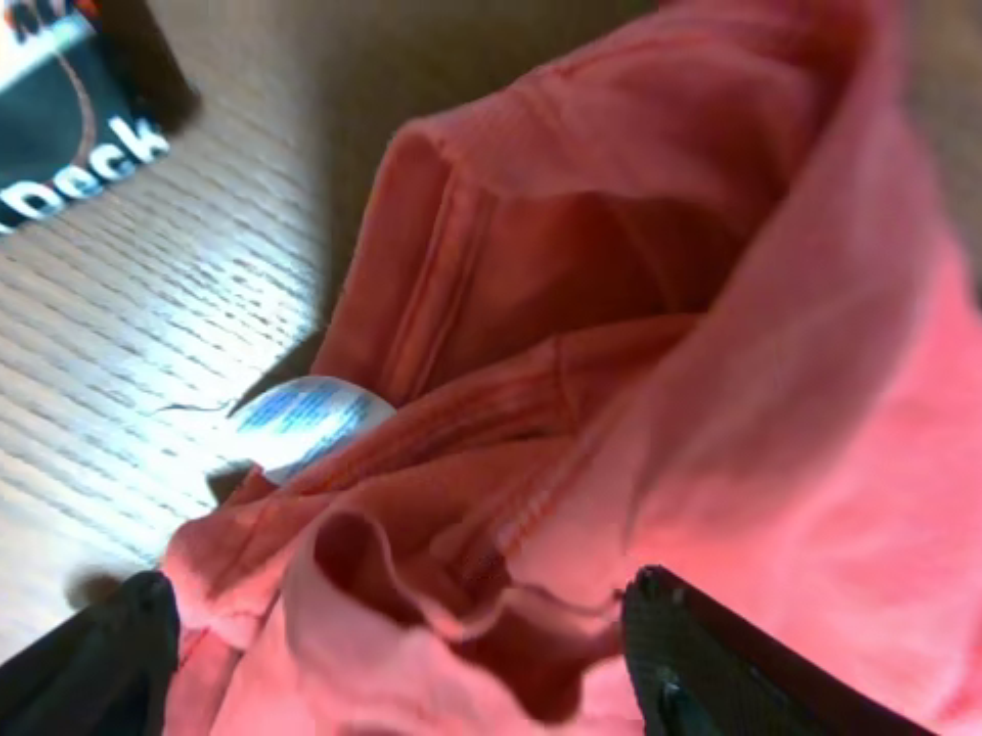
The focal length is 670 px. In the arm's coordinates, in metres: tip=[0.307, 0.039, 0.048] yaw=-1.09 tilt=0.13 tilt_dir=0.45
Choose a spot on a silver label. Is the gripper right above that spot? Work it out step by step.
Silver label: pixel (299, 418)
Going straight down, the gripper lands at: (395, 568)
Gap right in the image: about -0.021 m
Gap up in the image: about 0.005 m
Image right, in the arm's axes = (cos(yaw), sin(yaw)) = (cos(-1.09), sin(-1.09)) = (0.462, -0.887)
Image up, in the arm's axes = (-sin(yaw), cos(yaw)) = (0.887, 0.462)
Move = gap right * image right + gap up * image up = -0.021 * (0.462, -0.887) + 0.005 * (0.887, 0.462) = (-0.005, 0.021) m
Goal = tip + move = (0.307, 0.039) + (-0.005, 0.021) = (0.302, 0.060) m
Distance to move = sqrt((-0.005)^2 + 0.021^2) = 0.022 m
Lined up (within 0.02 m)? 0.022 >= 0.02, so no
